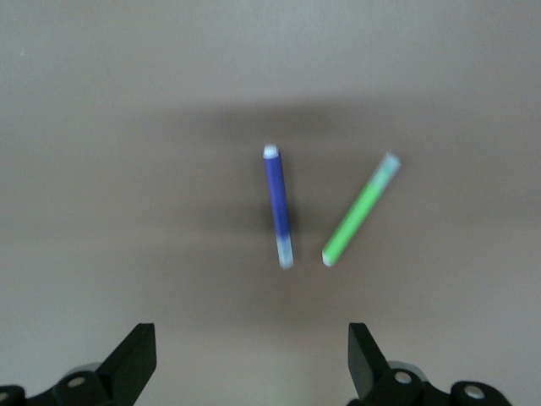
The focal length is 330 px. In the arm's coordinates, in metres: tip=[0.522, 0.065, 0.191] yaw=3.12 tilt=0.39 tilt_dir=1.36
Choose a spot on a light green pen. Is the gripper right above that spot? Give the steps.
Light green pen: at (390, 164)
Where the gripper would land: (275, 187)
Error right in the picture ≈ 0.110 m
Error up in the picture ≈ 0.021 m
Picture right, in the arm's axes = (cos(yaw), sin(yaw)) = (cos(3.12), sin(3.12)) = (-1.000, 0.022)
Picture up, in the arm's axes = (-sin(yaw), cos(yaw)) = (-0.022, -1.000)
Move = error right × picture right + error up × picture up = 0.110 × (-1.000, 0.022) + 0.021 × (-0.022, -1.000) = (-0.110, -0.019) m
New position = tip + move = (0.522, 0.065) + (-0.110, -0.019) = (0.412, 0.046) m
Length of the move = √((-0.110)² + (-0.019)²) = 0.112 m
Lined up (within 0.02 m)? 0.112 ≥ 0.02, so no
